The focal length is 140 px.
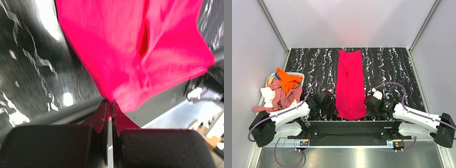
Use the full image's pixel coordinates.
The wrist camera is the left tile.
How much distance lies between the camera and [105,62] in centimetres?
16.8

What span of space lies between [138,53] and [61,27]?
11.0 cm

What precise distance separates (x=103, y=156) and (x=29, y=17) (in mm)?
121

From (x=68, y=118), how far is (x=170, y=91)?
0.837 ft

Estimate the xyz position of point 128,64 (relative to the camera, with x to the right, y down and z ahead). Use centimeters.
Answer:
(2.3, -2.9, 19.4)

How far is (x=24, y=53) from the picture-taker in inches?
4.85

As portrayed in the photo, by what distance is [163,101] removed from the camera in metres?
0.35

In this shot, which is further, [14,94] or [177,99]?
[177,99]

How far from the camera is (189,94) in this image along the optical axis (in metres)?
0.41

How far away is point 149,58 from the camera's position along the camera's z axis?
208mm

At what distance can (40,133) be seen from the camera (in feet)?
0.11

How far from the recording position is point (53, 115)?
0.585ft

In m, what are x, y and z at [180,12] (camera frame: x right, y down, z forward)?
(0.103, -0.111, 0.204)

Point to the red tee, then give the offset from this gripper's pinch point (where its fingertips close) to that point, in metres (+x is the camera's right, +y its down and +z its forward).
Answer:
(140, 49), offset (0.042, -0.071, 0.048)

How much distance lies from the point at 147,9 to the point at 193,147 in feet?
0.60

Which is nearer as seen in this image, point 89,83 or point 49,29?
point 49,29

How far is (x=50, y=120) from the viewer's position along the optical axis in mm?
180

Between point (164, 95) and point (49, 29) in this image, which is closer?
point (49, 29)
